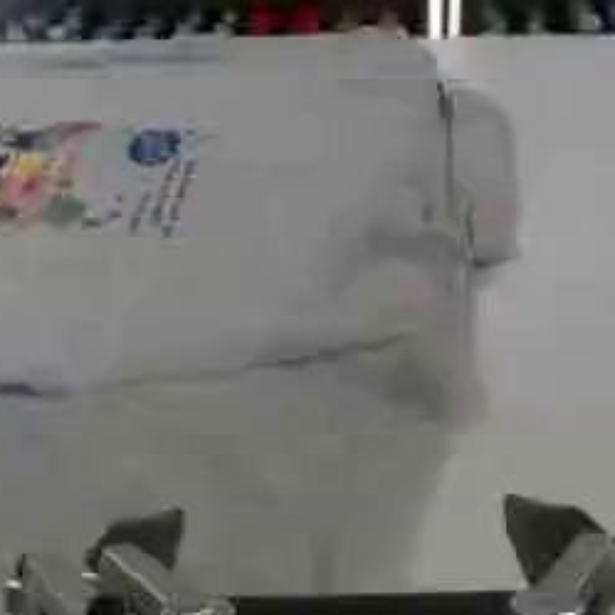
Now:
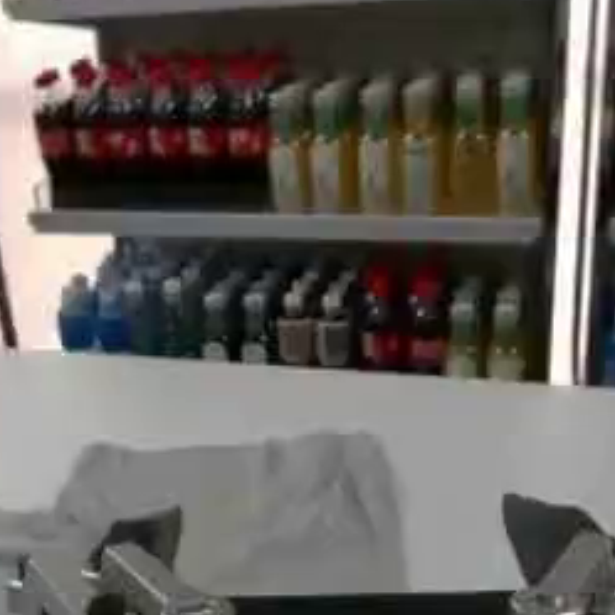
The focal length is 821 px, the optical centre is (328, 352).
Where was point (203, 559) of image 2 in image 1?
[220, 152]
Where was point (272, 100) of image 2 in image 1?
out of view
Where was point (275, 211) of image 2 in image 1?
out of view
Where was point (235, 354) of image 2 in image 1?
hidden
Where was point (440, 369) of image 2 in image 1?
hidden
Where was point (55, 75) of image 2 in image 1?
out of view
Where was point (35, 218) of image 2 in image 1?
out of view
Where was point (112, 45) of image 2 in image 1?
out of view
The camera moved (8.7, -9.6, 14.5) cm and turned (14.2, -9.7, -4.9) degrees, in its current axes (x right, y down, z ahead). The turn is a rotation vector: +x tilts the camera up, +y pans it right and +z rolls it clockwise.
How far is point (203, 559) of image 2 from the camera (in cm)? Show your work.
In image 1: (220, 152)
Lens distortion: small
Corrected for the turn = (220, 152) rotated by (-14.2, 9.7, 4.9) degrees = (370, 358)
Disparity in y = 358 − 559 = -201 px
Pixels from centre = 358 − 352 = 6 px
Depth = (focal length × move down − pixels from centre × move ahead) ÷ disparity = (821 × (-9.6) − 6 × 14.5) ÷ (-201) = (-7881.6 − 87) ÷ (-201) = -7968.6 ÷ (-201) = 39.6 cm
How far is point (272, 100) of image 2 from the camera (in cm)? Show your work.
In image 1: out of view, so can't triangulate
Estimated depth ≈ 130.5 cm
